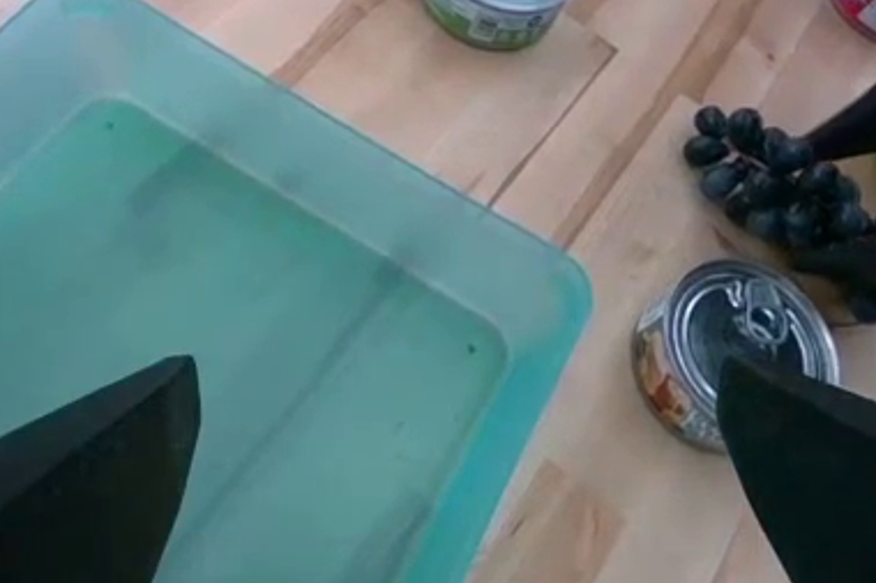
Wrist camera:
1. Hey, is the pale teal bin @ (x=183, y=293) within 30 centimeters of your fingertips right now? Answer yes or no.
Yes.
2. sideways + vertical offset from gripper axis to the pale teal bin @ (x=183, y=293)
10.4 centimeters to the left, 7.3 centimeters down.
